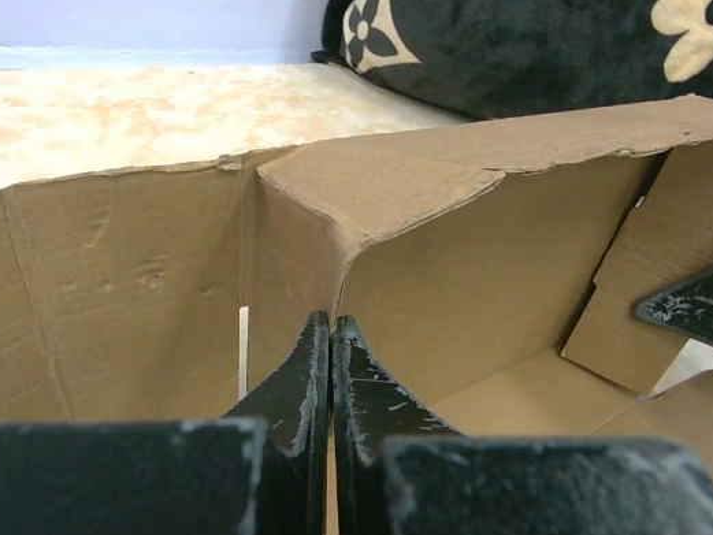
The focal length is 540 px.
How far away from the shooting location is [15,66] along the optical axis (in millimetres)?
494

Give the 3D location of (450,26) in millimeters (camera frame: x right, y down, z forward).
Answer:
(92, -236, 521)

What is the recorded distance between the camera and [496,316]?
0.299m

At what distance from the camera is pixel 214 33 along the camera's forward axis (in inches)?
23.55

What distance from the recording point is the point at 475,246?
25.0cm

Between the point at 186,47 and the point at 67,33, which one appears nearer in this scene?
the point at 67,33

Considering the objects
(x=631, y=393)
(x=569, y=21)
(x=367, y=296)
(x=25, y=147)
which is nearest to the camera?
(x=367, y=296)

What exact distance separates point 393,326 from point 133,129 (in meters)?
0.340

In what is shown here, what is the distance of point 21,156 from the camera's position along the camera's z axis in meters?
0.402

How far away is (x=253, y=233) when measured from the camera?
17.9cm

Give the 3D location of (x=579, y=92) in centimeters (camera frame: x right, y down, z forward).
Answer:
(21.7, -17.1, 52.5)

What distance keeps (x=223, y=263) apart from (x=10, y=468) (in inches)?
5.98

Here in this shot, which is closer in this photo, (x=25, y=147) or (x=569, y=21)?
(x=25, y=147)

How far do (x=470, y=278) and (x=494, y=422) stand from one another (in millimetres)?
100

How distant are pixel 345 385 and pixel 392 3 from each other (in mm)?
533

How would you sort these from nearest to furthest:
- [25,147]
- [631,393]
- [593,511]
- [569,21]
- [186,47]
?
1. [593,511]
2. [631,393]
3. [25,147]
4. [569,21]
5. [186,47]

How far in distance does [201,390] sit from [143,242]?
0.072m

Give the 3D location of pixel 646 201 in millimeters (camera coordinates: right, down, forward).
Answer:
(161, -36, 300)

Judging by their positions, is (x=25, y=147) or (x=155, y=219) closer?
(x=155, y=219)

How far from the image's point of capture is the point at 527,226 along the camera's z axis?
266mm

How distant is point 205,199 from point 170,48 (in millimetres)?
502

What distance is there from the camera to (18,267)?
145mm

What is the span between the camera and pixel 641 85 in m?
0.507
